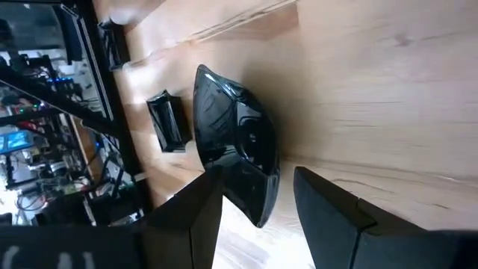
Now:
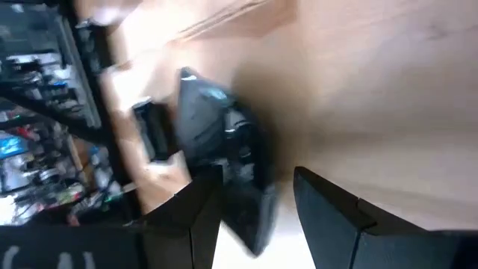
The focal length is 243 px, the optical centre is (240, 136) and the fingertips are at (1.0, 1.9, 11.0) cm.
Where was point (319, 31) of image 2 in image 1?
[316, 37]
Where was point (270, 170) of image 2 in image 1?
[275, 155]
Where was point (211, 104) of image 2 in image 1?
[225, 96]
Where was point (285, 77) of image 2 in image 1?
[289, 75]
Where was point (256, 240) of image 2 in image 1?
[261, 214]
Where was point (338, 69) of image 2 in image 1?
[332, 69]
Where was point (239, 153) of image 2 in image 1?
[248, 138]
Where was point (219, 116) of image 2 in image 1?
[231, 107]
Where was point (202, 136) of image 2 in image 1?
[215, 124]
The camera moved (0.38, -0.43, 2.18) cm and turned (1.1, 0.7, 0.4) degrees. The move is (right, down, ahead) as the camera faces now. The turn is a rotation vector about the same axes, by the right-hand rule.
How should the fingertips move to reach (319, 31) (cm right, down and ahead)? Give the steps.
In image 1: (316, 37)
Lens distortion: small
Without the rotation = (316, 37) rotated by (-1.1, -0.7, -0.4) degrees = (312, 42)
Shift in y = 42 - 31 = 11 px
Pixels from centre = 42 - 136 = -94 px
Depth = (focal length * move down - pixels from centre * move ahead) / shift = (243 * (-0.43) - (-94) * 2.18) / 11 = (-104.49 - (-204.92)) / 11 = 100.43 / 11 = 9.1 cm
Right of the camera = (x - centre x) * depth / focal length = (319 - 240) * 9.1 / 243 = 3.0 cm
Down from the camera = (y - centre y) * depth / focal length = (31 - 136) * 9.1 / 243 = -3.9 cm
Offset = (right, down, depth) - fingertips = (3.0, -3.9, 9.1) - (1.0, 1.9, 11.0) = (2.0, -5.8, -1.9) cm
Would the fingertips close on that exact spot? no
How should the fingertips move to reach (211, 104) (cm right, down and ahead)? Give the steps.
In image 1: (225, 96)
Lens distortion: small
Without the rotation = (225, 96) rotated by (-1.1, -0.7, -0.4) degrees = (222, 101)
Shift in x = 222 - 211 = 11 px
Pixels from centre = 222 - 240 = -18 px
Depth = (focal length * move right - pixels from centre * move ahead) / shift = (243 * 0.38 - (-18) * 2.18) / 11 = (92.34 - (-39.24)) / 11 = 131.58 / 11 = 12.0 cm
Right of the camera = (x - centre x) * depth / focal length = (211 - 240) * 12.0 / 243 = -1.4 cm
Down from the camera = (y - centre y) * depth / focal length = (104 - 136) * 12.0 / 243 = -1.6 cm
Offset = (right, down, depth) - fingertips = (-1.4, -1.6, 12.0) - (1.0, 1.9, 11.0) = (-2.4, -3.5, 1.0) cm
Would the fingertips close on that exact spot? no
